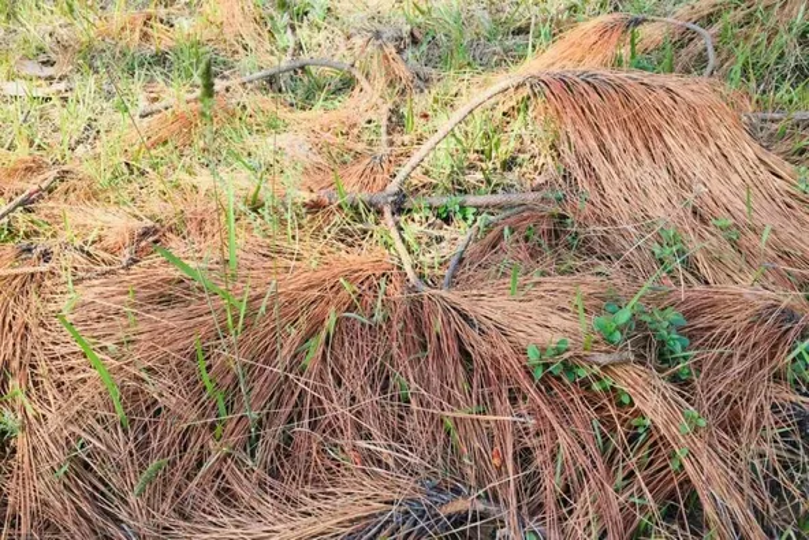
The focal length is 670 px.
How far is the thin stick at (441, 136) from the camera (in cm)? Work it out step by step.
Edges: (383, 191), (518, 75)
True size ≈ 41.9 cm
Apparent size = √((518 − 383)² + (191 − 75)²) = 178 px
Depth = focal length × true size ÷ apparent size = 670 × 41.9 ÷ 178 = 157.7 cm
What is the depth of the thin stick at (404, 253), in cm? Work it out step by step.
Edges: (383, 205), (421, 291)
True size ≈ 19.3 cm
Apparent size = √((421 − 383)² + (291 − 205)²) = 94 px
Depth = focal length × true size ÷ apparent size = 670 × 19.3 ÷ 94 = 137.6 cm
